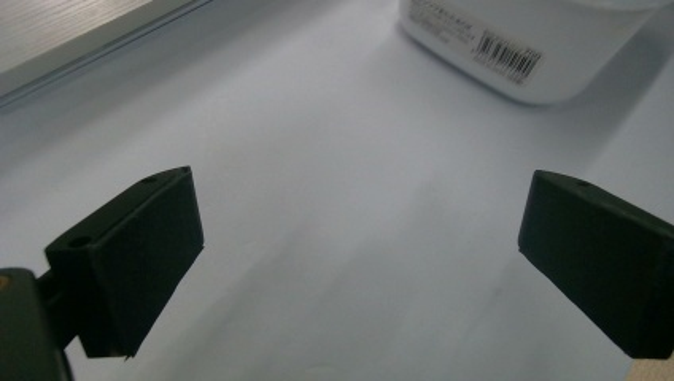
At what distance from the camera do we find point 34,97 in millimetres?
169

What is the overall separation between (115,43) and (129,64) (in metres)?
0.01

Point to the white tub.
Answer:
(511, 48)

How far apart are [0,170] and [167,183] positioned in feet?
0.41

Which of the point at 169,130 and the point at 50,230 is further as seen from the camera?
the point at 169,130

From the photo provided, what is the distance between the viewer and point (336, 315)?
0.398 ft

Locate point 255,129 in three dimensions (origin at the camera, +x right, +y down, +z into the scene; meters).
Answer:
(-0.038, -0.029, 0.161)

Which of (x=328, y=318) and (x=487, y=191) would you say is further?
(x=487, y=191)

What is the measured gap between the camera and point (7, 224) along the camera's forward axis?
0.448 feet

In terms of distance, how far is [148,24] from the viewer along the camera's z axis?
18.9 cm

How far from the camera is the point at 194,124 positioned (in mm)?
162

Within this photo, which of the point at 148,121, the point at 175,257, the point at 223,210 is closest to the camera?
the point at 175,257

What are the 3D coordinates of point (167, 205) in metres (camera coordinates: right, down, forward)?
(-0.039, 0.003, 0.079)

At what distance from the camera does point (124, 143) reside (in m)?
0.16

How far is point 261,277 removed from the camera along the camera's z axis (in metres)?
0.13

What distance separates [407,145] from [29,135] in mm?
174

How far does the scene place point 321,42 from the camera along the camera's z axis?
0.19 meters

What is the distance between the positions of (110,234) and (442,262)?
108 mm
